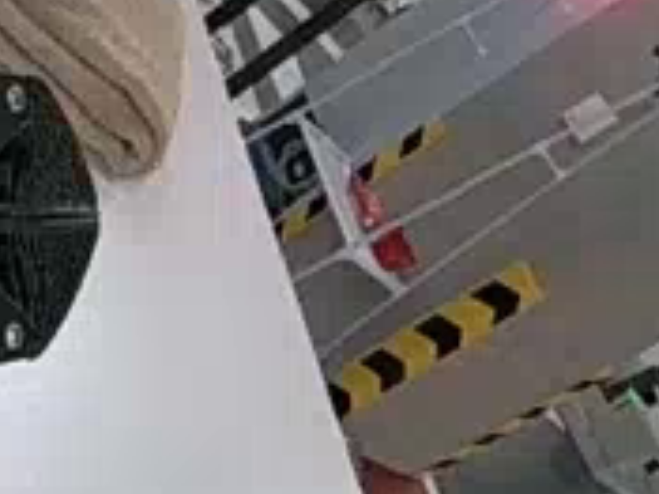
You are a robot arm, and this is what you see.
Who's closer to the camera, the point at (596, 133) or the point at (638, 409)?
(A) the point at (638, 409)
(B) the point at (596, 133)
(B)
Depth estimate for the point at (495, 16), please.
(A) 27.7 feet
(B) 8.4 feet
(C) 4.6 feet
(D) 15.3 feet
(B)
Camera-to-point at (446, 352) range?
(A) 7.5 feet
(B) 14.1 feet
(A)
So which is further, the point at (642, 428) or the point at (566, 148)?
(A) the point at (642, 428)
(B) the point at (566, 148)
(A)
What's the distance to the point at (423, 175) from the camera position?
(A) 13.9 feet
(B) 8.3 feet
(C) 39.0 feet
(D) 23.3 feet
(B)
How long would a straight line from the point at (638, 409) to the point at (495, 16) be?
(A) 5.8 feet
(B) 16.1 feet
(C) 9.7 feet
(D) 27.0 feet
(B)
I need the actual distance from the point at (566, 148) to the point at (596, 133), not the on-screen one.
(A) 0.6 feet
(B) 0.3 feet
(B)
